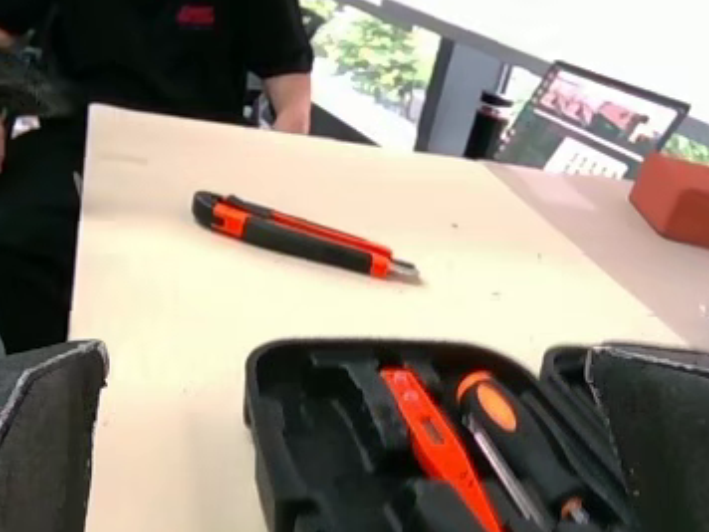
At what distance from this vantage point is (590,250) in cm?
65.5

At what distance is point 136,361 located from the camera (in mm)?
353

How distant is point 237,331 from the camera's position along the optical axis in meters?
0.402

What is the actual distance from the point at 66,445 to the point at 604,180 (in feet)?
2.815

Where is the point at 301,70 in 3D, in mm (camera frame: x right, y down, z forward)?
(-89, -320, 1333)

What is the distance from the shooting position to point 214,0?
4.021 feet

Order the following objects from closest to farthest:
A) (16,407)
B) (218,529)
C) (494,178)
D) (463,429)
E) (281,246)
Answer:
(16,407) < (218,529) < (463,429) < (281,246) < (494,178)

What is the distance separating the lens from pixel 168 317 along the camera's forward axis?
1.309 feet

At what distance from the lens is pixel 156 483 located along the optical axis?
11.06 inches

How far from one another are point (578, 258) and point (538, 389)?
286 mm

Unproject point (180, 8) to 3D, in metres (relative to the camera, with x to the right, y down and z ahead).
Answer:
(-0.263, -0.385, 1.208)

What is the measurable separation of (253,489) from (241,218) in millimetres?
247

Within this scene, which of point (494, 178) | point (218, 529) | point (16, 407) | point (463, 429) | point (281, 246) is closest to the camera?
point (16, 407)

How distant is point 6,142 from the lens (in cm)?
117.2

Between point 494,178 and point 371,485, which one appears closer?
point 371,485

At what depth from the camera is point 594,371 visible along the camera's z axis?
102mm

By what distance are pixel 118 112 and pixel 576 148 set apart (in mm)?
679

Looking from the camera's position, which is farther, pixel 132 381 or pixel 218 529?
pixel 132 381

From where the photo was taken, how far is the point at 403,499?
286 millimetres

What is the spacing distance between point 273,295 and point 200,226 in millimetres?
100

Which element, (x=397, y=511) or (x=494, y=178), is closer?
(x=397, y=511)

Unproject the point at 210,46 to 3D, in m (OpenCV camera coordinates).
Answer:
(-0.228, -0.343, 1.262)

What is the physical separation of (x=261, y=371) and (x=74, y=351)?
246 mm
